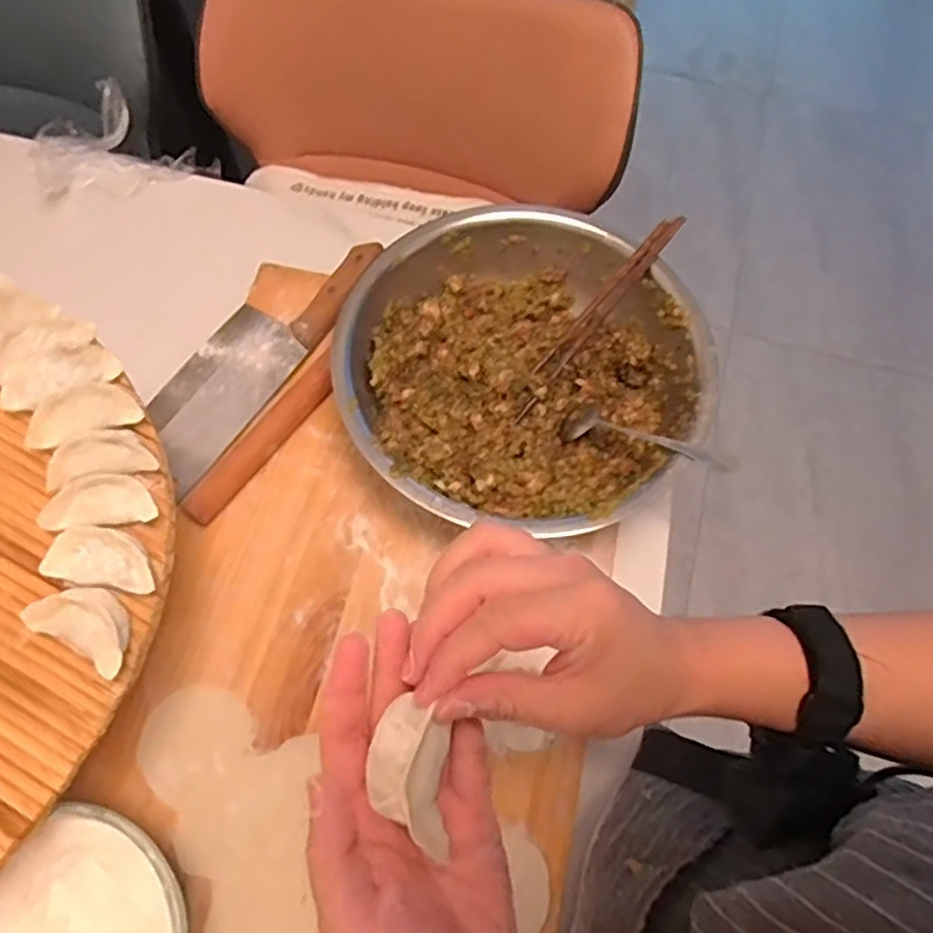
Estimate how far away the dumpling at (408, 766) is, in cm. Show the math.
Opposite edges: (408, 692), (443, 863)
Physical span ≈ 6.9 cm
Span in pixels = √((443 − 408)² + (863 − 692)²) = 175 px
Focal length ≈ 700 px
Distance = focal length × physical span ÷ span in pixels = 700 × 6.9 ÷ 175 = 27.6 cm
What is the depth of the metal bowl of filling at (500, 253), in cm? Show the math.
Opposite edges: (330, 371), (717, 371)
Physical span ≈ 32.2 cm
Span in pixels = 717 − 330 = 387 px
Distance = focal length × physical span ÷ span in pixels = 700 × 32.2 ÷ 387 = 58.2 cm
